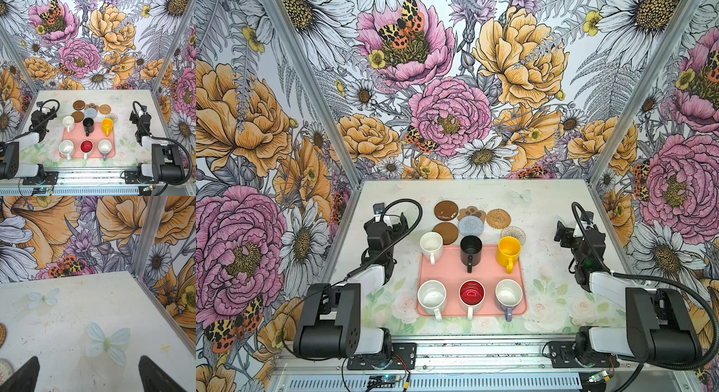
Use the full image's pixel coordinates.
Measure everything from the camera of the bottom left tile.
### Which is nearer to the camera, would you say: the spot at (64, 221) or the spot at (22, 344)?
the spot at (22, 344)

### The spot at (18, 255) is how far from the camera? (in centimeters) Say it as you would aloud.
thirty-nine centimetres

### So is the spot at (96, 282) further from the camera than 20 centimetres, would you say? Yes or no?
yes

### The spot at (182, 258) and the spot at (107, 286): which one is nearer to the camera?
the spot at (182, 258)

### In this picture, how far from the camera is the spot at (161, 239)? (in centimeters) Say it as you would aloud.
thirty-nine centimetres

